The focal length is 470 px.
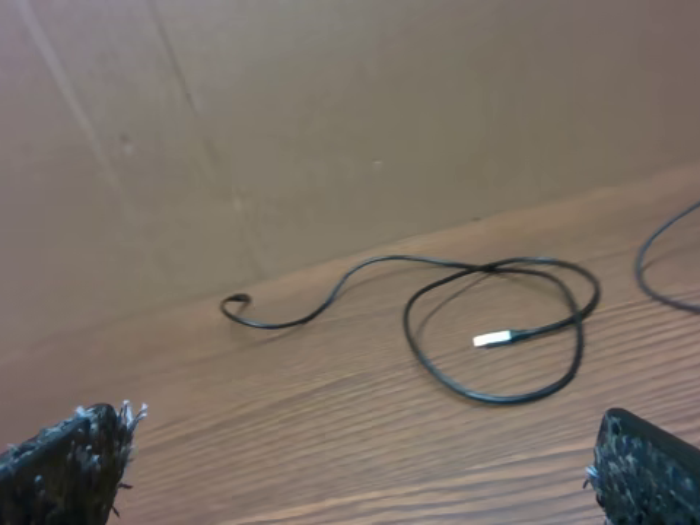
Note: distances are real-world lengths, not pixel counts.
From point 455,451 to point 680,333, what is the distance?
0.190m

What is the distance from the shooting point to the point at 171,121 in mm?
583

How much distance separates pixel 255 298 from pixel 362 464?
1.098ft

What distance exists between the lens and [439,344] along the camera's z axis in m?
0.414

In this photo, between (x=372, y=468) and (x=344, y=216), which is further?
(x=344, y=216)

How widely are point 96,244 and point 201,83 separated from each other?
0.873ft

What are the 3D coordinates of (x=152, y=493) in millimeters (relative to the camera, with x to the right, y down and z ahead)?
(-150, 176, 364)

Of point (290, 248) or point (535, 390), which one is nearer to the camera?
point (535, 390)

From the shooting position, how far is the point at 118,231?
643mm

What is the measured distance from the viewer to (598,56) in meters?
0.538

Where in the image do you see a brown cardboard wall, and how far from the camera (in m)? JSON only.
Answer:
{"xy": [344, 133], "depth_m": 0.583}

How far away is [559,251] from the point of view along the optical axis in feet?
1.599

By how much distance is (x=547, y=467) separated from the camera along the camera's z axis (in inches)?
10.96

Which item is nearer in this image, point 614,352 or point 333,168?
point 614,352

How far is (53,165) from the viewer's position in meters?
0.608

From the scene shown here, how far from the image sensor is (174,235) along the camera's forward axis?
2.113ft

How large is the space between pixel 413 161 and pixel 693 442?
1.385 feet

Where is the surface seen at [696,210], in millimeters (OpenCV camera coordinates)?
(362, -54, 476)
